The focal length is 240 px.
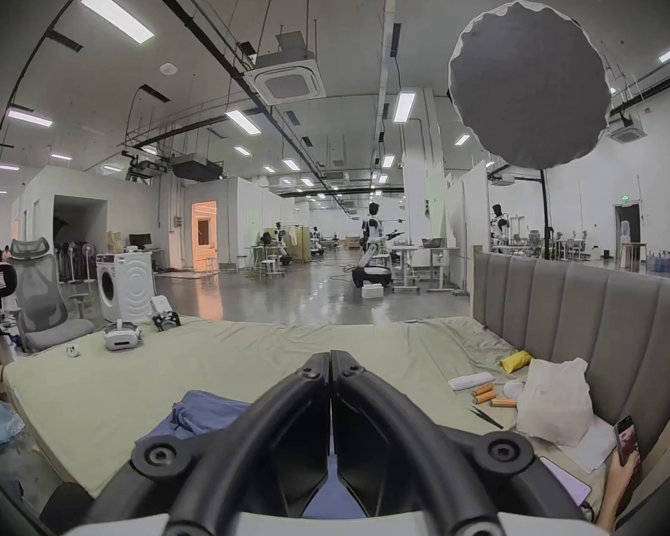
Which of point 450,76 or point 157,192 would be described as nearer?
point 450,76

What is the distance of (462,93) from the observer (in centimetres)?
82.0

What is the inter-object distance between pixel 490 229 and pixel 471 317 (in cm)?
178.7

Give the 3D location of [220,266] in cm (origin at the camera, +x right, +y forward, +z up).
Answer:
(-359.2, 712.9, -0.9)

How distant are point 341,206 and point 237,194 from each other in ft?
10.700

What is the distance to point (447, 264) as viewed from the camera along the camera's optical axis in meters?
4.394

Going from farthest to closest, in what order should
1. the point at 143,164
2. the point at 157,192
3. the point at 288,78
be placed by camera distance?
1. the point at 157,192
2. the point at 143,164
3. the point at 288,78

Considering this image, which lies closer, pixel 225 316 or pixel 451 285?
pixel 225 316

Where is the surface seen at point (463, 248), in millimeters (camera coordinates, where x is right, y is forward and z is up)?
(1971, 3387, 264)

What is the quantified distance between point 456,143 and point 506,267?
8029 mm

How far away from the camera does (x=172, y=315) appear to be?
3.854ft

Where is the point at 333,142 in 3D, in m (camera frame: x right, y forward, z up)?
(-0.041, 7.786, 4.378)

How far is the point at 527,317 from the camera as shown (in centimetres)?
67.4

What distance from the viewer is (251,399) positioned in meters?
0.618

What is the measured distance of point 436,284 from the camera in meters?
4.187

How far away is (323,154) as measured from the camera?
799.1 cm

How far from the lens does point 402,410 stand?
0.066m

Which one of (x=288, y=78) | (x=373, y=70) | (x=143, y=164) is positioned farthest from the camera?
(x=143, y=164)

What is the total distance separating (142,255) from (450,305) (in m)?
3.979

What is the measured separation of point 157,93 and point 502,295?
8.204m

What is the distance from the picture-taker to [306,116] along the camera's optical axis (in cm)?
668.0

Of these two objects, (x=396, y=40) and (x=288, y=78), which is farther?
(x=396, y=40)

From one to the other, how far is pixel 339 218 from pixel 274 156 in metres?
3.162
